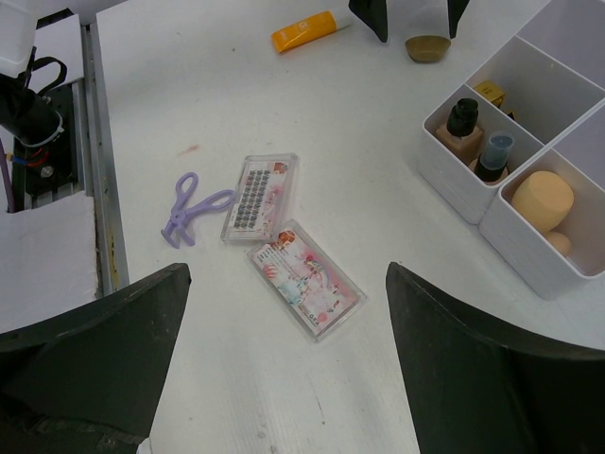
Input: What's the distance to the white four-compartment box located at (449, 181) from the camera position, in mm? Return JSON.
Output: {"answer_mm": 353}
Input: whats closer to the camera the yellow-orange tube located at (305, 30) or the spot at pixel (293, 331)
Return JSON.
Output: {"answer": "spot at pixel (293, 331)"}
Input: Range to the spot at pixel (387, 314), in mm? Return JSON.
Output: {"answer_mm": 345}
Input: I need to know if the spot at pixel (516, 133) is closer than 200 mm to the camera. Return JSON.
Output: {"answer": false}
